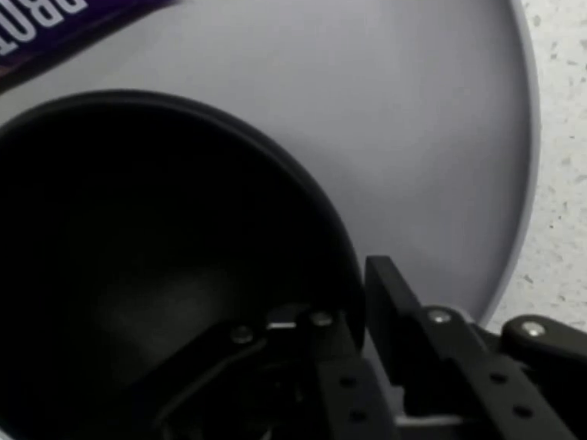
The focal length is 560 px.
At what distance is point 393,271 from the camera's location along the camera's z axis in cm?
15.3

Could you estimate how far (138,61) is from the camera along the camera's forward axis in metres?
0.194

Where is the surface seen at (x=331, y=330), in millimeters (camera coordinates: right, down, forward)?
(8, 24, 124)

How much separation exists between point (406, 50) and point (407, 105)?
0.018 m

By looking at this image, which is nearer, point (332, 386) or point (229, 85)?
point (332, 386)

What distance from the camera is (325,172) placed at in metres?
0.201

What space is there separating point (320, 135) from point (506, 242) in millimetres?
74

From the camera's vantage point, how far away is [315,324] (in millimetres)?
127

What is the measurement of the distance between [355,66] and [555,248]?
9.4cm

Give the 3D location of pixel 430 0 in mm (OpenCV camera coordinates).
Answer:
(42, -68, 180)

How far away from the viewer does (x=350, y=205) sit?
20.4cm

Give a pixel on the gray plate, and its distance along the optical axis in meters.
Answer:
(441, 163), 0.195 meters

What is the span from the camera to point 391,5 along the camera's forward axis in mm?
183

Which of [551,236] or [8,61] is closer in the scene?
[8,61]

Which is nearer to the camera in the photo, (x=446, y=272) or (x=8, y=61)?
(x=8, y=61)

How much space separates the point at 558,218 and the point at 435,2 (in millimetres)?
84

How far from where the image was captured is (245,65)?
19.2cm

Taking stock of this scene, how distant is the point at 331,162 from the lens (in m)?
0.199
